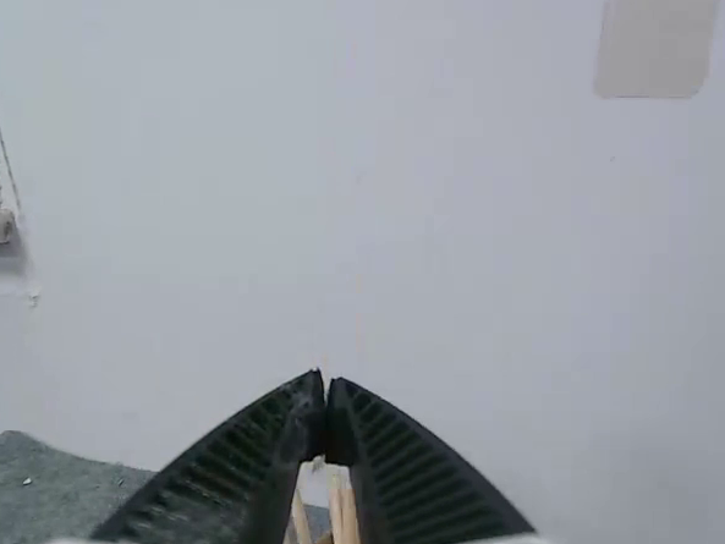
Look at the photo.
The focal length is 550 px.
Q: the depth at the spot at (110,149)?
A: 449 mm
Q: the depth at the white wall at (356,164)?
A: 384 mm
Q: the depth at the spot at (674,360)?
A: 344 mm
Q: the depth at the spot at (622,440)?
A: 373 mm
